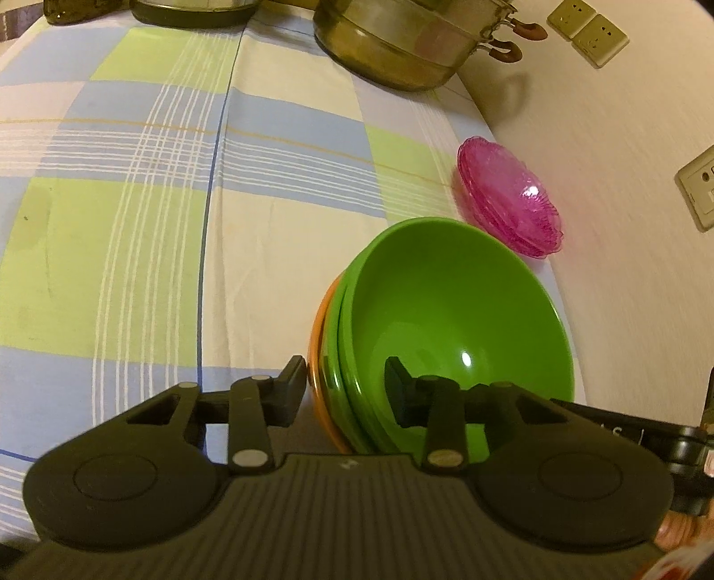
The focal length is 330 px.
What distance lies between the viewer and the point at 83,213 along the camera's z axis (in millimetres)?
199

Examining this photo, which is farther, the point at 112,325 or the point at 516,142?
the point at 516,142

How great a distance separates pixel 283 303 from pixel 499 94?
0.587m

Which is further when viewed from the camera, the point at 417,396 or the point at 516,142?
the point at 516,142

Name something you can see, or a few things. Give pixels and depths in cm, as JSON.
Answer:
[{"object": "steel steamer pot", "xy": [416, 39], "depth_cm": 35.6}]

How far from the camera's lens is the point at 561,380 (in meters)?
0.162

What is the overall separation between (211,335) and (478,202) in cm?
29.2

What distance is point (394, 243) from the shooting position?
175 mm

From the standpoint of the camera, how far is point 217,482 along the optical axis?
0.051m

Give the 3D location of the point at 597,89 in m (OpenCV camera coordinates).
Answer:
(0.384, -0.302, 0.340)

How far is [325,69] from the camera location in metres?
0.398

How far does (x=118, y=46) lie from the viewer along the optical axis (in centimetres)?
26.8

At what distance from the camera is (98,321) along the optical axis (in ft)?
0.596

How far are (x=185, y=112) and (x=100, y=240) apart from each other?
0.162 meters

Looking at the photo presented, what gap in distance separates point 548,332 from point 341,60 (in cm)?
45.1

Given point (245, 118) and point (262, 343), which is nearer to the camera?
point (262, 343)

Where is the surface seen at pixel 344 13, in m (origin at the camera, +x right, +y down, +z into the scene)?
(-0.005, -0.374, 0.350)

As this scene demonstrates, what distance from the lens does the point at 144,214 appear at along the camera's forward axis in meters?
0.224
